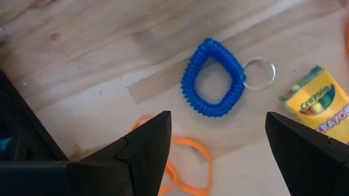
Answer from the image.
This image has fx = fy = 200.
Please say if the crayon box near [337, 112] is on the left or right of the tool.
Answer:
Right.
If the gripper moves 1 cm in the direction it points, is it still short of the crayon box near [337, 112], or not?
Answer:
Yes.
